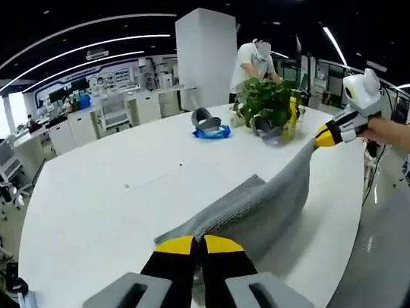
**Question:** If you stretched a string from the potted plant near (265, 103) straight to the surface at (114, 188), how long would it be? Tell me briefly.
**Answer:** 0.72 metres or so.

**Question:** Between the potted plant near (265, 103) and the person near (255, 62), what's closest to the camera? Tell me briefly.
**Answer:** Closer: the potted plant

**Question:** What's the as-the-crow-flies distance from the person near (255, 62) to the yellow bottle near (292, 117)? Tell me briefly.
**Answer:** The distance is about 1.08 metres.

**Question:** depth from camera for the yellow bottle near (292, 117)
Tell me briefly.
**Answer:** The depth is 0.67 metres.

**Question:** How far is the surface at (194, 65) from me, looking through this camera? Tell me briefly.
**Answer:** Looks like 3.13 metres.

**Question:** Depth to the surface at (109, 106), please. Tell me briefly.
**Answer:** Depth: 2.17 metres.

**Question:** In this picture, how far from the camera is the surface at (215, 91)? Tell me briefly.
**Answer:** Estimated at 3.28 metres.

**Question:** From the camera, how far is the surface at (114, 188)? Tell me briefly.
**Answer:** That's 0.46 metres.

